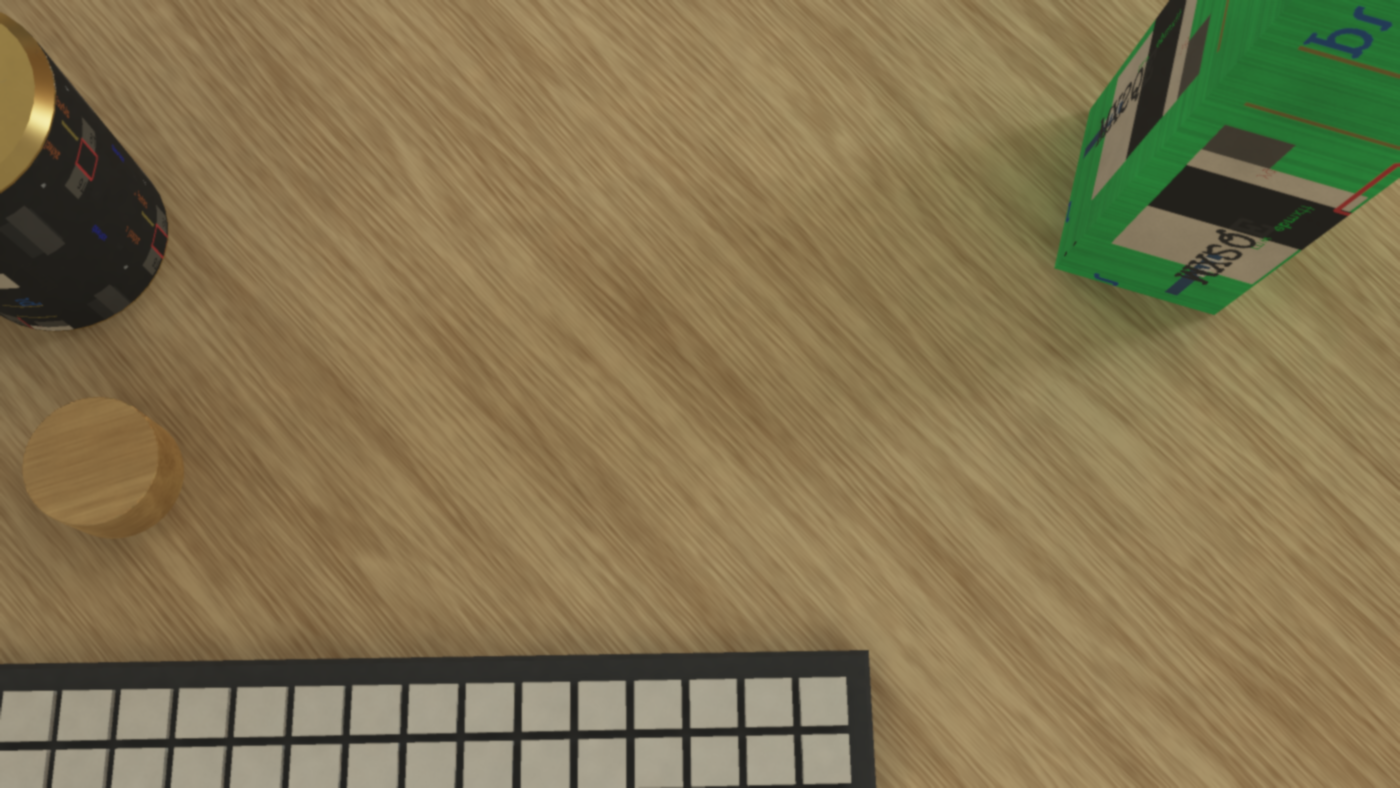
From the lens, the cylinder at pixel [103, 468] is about forty-four centimetres away.
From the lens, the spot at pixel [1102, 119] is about fifty centimetres away.
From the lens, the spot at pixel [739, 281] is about fifty centimetres away.
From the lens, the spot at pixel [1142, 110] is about forty-four centimetres away.
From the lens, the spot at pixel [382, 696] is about forty-three centimetres away.
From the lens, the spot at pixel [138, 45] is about fifty-one centimetres away.
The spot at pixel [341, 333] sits forty-eight centimetres from the camera.
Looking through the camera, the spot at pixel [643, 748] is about forty-three centimetres away.
